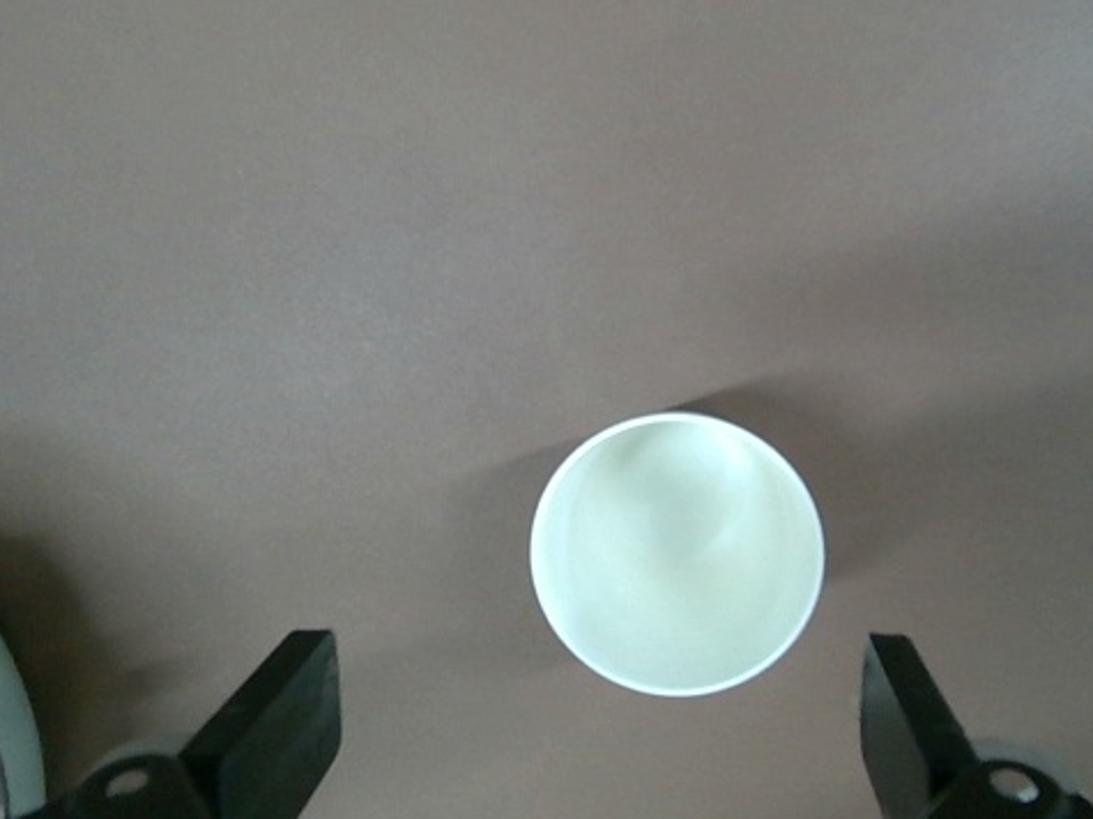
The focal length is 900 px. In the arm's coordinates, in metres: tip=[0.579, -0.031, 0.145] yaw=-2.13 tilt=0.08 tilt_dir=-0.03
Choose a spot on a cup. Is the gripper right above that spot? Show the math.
Cup: pixel (677, 532)
Spot straight below the gripper: (645, 517)
Gap right in the image: about 0.011 m
Gap up in the image: about -0.006 m
Image right, in the arm's axes = (cos(yaw), sin(yaw)) = (cos(-2.13), sin(-2.13)) = (-0.531, -0.848)
Image up, in the arm's axes = (-sin(yaw), cos(yaw)) = (0.848, -0.531)
Move = gap right * image right + gap up * image up = 0.011 * (-0.531, -0.848) + (-0.006) * (0.848, -0.531) = (-0.011, -0.006) m
Goal = tip + move = (0.579, -0.031) + (-0.011, -0.006) = (0.568, -0.037) m
Length of the move = sqrt((-0.011)^2 + (-0.006)^2) = 0.013 m
Lined up (within 0.02 m)? 0.013 < 0.02, so yes
